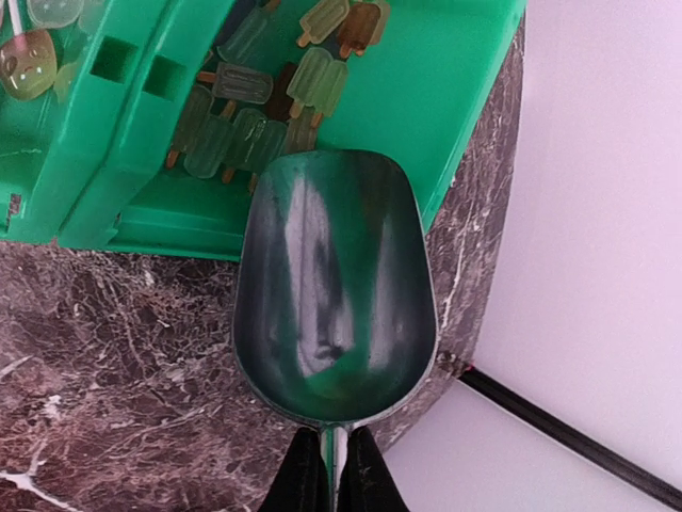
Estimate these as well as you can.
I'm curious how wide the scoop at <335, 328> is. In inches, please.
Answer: Approx. 2.2 inches.
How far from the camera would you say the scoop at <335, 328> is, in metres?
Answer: Approx. 0.097 metres.
